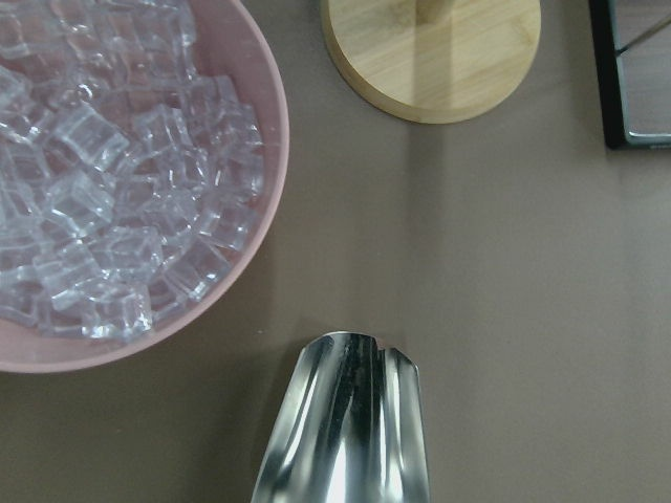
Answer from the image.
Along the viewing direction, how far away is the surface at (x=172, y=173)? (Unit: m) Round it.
Approximately 0.27m.
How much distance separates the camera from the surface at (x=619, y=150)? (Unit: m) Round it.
Estimated at 0.34m.
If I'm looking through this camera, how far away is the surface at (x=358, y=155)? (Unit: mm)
324mm, roughly.
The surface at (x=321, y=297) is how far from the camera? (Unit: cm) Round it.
The depth is 31cm.
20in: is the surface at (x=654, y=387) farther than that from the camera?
no
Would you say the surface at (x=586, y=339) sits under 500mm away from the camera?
yes
